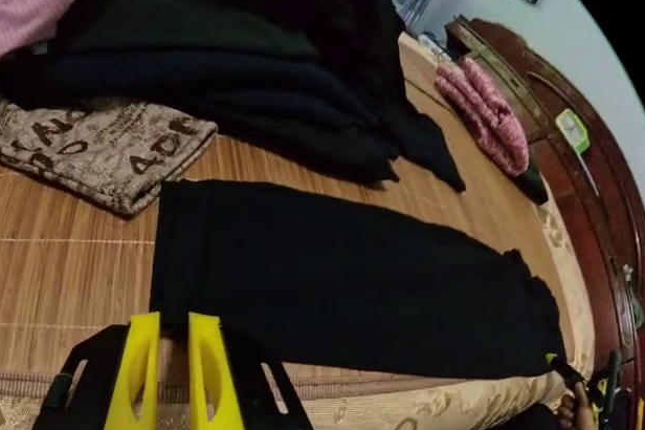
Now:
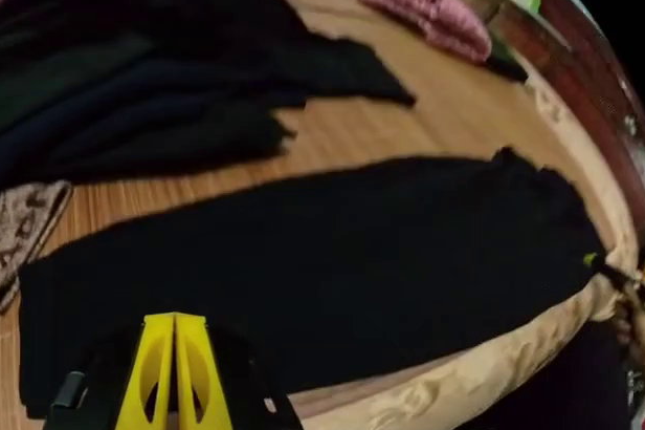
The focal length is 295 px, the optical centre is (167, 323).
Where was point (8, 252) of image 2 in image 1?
[144, 161]
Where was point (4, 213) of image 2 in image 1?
[138, 123]
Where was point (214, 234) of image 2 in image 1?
[339, 228]
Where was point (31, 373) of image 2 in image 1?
[166, 290]
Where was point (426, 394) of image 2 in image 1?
[444, 401]
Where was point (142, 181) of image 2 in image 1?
[282, 158]
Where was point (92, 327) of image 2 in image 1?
[242, 265]
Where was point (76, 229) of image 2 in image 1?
[221, 170]
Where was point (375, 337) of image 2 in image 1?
[426, 347]
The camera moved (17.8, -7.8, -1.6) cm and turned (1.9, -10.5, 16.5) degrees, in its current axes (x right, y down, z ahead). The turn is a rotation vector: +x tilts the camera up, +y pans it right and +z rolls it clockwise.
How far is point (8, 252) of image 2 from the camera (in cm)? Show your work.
Match in image 1: (144, 161)
Lens distortion: too large to triangulate
Depth by eye ≈ 33.4 cm
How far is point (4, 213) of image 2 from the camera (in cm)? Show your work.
Match in image 1: (138, 123)
Lens distortion: too large to triangulate
Depth by eye ≈ 35.5 cm
